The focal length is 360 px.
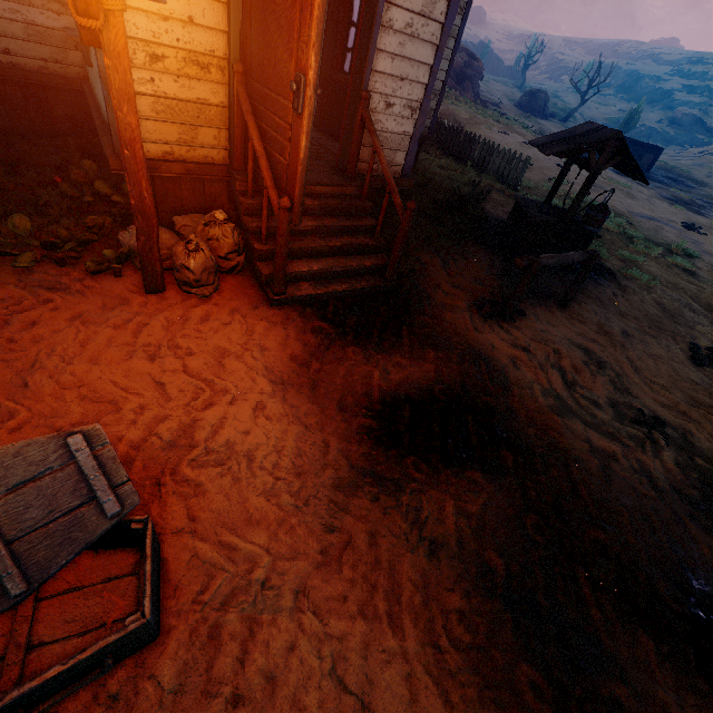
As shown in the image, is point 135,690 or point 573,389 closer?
point 135,690

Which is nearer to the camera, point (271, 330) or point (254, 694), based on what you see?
point (254, 694)

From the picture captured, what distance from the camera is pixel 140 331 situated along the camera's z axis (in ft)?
11.0

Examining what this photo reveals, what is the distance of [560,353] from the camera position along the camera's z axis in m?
4.72

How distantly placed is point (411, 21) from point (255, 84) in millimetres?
2332

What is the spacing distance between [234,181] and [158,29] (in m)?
1.42

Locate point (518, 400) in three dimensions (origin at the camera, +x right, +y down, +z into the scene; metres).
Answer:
(1.73, 0.47, 3.79)

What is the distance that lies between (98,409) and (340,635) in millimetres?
2277

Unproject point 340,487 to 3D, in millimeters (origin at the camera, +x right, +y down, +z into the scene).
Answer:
(-119, 965, 2627)

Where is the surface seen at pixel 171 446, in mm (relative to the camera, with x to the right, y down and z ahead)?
(-1341, 649, 2578)

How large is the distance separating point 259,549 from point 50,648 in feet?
3.26

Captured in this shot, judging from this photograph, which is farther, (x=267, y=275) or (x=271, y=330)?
(x=267, y=275)

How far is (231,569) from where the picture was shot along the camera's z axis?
2.07 meters

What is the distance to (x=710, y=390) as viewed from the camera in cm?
483

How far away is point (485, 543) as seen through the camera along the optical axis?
8.36 feet

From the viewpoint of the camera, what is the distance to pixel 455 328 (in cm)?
462

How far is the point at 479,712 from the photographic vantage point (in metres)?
1.84

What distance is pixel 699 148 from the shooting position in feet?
114

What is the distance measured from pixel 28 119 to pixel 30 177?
83.1 inches

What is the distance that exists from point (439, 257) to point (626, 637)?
523 cm

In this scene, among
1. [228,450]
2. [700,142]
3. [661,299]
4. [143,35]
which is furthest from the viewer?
[700,142]

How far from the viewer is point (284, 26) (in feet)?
9.73

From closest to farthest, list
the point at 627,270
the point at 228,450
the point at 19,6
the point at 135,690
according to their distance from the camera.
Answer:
1. the point at 135,690
2. the point at 228,450
3. the point at 19,6
4. the point at 627,270
